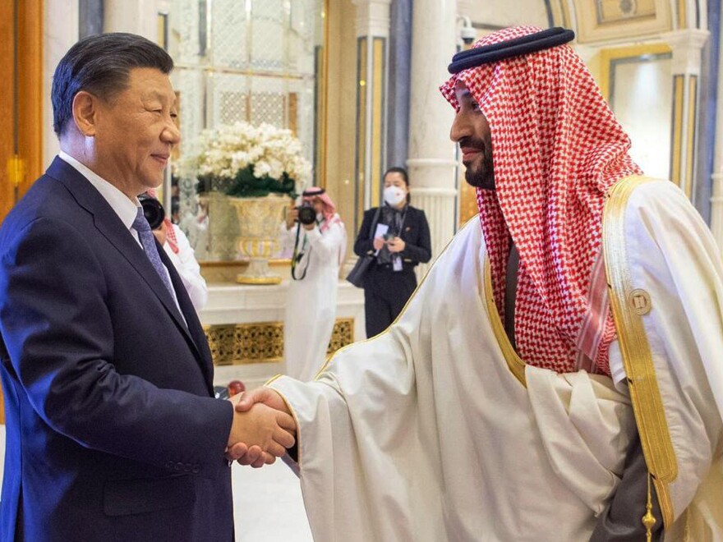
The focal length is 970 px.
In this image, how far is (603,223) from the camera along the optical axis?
2.10 meters

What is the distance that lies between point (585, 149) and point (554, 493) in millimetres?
792

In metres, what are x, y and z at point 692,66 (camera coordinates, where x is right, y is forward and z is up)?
(3.19, 9.39, 1.98)

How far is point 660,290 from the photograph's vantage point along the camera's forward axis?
2.05 meters

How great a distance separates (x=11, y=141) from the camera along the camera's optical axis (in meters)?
5.55

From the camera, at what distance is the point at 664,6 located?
9328 mm

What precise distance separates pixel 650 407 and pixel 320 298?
15.8 ft

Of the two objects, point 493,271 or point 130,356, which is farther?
point 493,271

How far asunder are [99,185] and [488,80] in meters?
0.96

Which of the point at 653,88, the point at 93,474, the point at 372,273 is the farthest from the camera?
the point at 653,88

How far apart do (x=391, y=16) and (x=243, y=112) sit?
137 cm

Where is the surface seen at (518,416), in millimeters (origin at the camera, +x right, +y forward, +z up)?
(352, 2178, -326)

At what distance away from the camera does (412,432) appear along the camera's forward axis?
236 cm

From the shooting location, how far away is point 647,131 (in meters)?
10.2

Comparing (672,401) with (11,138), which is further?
(11,138)

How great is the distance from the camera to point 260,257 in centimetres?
731

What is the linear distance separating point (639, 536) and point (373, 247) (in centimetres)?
462

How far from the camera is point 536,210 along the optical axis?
2.24 m

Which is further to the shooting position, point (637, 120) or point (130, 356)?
point (637, 120)

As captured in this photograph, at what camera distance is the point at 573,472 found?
6.86 ft

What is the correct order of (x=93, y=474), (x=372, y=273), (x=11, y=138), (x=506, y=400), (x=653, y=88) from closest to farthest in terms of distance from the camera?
(x=93, y=474)
(x=506, y=400)
(x=11, y=138)
(x=372, y=273)
(x=653, y=88)

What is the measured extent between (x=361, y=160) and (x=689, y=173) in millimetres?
3677

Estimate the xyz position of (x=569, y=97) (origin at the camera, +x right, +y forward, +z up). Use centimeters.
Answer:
(48, 225, 40)
